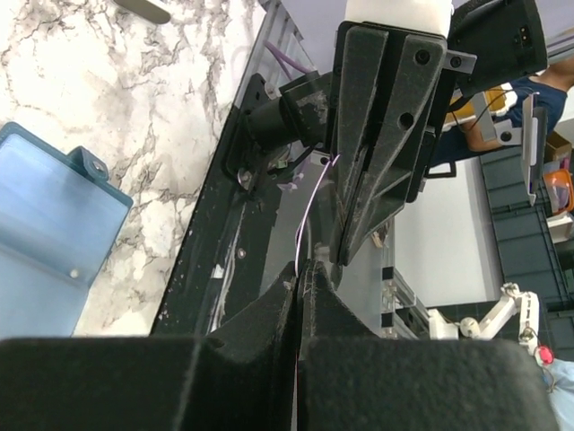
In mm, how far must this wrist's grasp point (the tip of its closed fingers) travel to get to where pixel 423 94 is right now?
118

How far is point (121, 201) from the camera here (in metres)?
0.340

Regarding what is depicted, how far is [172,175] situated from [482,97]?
2.184 feet

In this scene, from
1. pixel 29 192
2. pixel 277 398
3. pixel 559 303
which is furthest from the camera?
pixel 559 303

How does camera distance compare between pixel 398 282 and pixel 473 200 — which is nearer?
pixel 398 282

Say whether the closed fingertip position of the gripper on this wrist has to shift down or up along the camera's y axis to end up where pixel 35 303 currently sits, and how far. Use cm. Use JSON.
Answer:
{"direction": "down", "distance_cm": 3.8}

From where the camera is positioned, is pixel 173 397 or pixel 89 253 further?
pixel 89 253

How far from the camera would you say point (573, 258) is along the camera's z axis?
2243 millimetres

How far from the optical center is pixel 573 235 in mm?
2260

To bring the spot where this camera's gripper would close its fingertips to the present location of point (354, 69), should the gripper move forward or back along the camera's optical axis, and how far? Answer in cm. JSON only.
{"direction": "forward", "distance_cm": 5.9}

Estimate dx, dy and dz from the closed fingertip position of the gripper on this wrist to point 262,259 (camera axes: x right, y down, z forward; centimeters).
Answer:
(-3.6, 3.6, 35.3)

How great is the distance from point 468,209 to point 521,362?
108.15 inches

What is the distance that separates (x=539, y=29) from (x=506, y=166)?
2.590 meters

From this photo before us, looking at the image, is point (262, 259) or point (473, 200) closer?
point (262, 259)

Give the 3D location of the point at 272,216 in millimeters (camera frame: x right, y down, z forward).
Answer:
(-19, 2, 542)

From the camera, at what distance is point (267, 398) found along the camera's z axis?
0.177 ft

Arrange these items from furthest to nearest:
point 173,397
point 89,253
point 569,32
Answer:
point 569,32, point 89,253, point 173,397

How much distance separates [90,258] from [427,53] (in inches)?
10.84

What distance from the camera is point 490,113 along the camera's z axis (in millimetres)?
813

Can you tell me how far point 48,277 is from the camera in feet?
0.914

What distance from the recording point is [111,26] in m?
0.391

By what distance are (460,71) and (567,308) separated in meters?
2.461

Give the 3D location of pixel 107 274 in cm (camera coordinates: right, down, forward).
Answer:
(-14.6, 4.8, 32.9)

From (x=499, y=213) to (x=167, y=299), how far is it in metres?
2.469

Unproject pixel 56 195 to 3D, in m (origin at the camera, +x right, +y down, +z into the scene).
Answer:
(-0.167, -0.015, 0.297)

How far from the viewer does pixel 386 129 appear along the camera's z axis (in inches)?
7.98

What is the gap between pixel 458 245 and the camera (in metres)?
2.436
